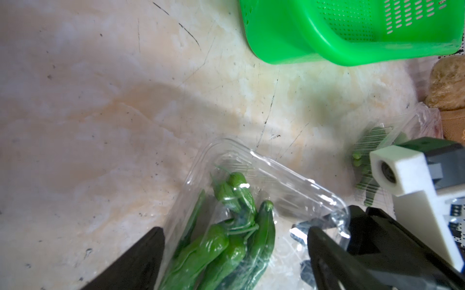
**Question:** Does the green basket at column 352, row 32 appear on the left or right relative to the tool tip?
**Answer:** right

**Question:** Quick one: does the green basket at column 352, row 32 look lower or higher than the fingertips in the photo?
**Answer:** higher

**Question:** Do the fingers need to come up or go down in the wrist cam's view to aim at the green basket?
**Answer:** up

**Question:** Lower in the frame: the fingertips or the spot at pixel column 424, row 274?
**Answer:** the spot at pixel column 424, row 274

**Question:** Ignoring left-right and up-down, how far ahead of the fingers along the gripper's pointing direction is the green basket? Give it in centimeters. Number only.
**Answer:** 26.2

